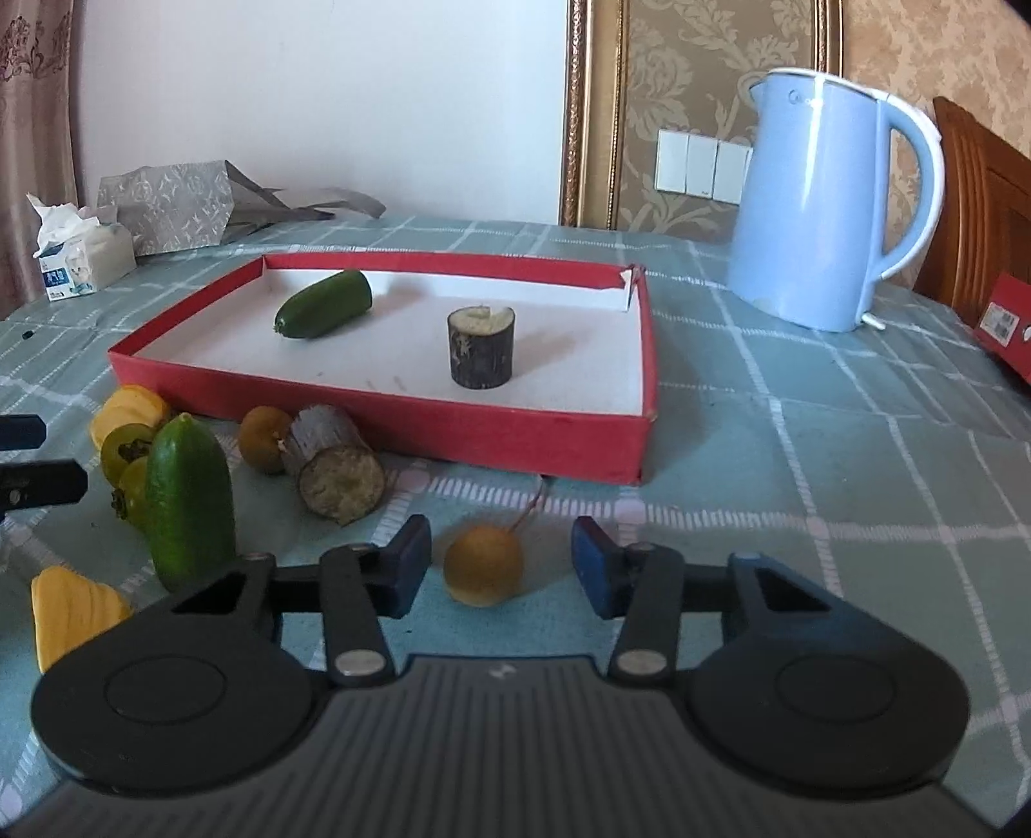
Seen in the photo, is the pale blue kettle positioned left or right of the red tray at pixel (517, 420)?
right
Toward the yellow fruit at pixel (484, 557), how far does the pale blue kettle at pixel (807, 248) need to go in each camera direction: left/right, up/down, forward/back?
27 cm to the left, 18 cm down, 20 cm back
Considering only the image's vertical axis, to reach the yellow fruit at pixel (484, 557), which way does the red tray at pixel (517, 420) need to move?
down
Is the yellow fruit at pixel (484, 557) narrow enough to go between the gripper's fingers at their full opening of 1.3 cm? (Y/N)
N
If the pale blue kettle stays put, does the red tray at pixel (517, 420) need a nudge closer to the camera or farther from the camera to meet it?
farther
